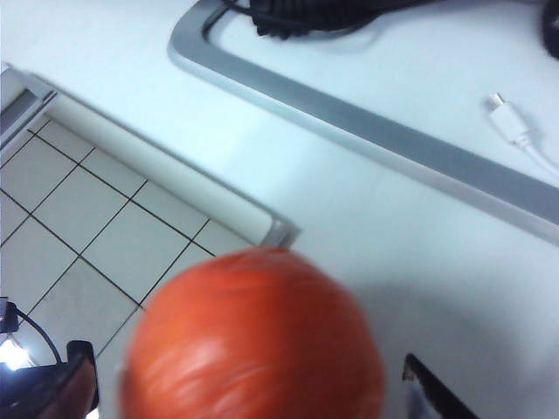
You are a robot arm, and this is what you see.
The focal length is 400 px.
Operator: What two moves in the plane perpendicular to the gripper's axis would put the TCP in line with the silver stand located at 367,122?
Robot: Right 47 mm, then up 15 mm
Operator: How much does the wrist need to advance for the fingertips to be even with the silver stand located at 367,122?
Robot: Around 129 mm
